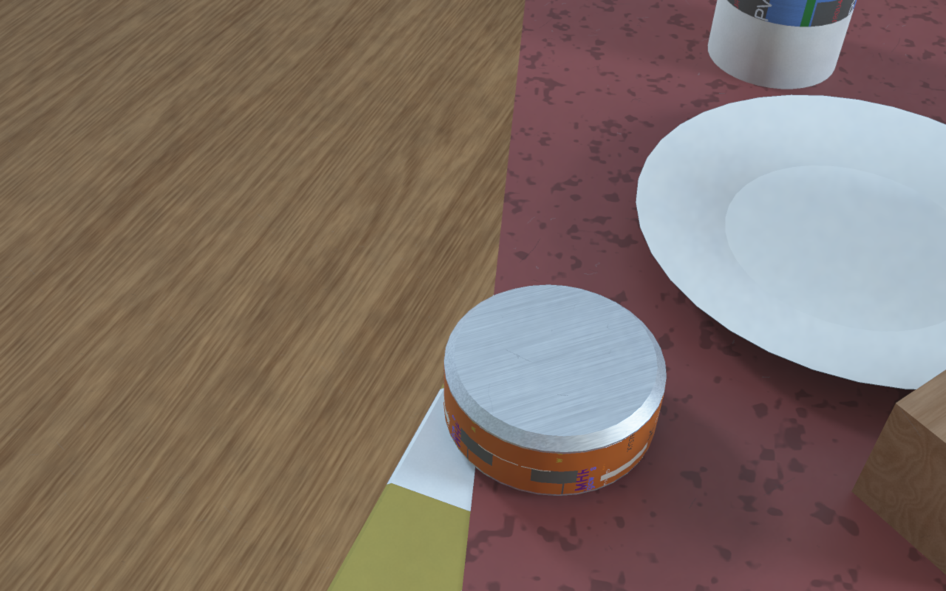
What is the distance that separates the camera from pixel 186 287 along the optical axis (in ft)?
5.455

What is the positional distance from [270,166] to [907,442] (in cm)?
166.6

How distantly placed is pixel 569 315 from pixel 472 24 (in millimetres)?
1994

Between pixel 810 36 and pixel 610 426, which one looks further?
pixel 810 36

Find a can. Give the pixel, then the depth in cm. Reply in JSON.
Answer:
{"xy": [552, 389], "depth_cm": 37.0}

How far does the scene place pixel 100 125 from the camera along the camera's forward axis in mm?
1981

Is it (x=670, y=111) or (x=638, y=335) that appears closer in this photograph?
(x=638, y=335)

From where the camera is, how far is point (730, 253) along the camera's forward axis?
0.472 metres

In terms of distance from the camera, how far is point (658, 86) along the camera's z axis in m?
0.580

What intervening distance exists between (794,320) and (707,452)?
8.1 cm

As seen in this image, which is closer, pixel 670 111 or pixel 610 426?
pixel 610 426

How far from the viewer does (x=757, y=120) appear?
1.750 ft

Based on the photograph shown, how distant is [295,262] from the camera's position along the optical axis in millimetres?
1712

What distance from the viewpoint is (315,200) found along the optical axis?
1831 mm

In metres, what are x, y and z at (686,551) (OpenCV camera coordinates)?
(0.077, 0.093, 0.363)

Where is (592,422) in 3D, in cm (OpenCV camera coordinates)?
(4.3, 4.6, 36.0)

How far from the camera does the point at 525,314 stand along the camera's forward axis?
398mm

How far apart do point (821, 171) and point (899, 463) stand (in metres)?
0.207
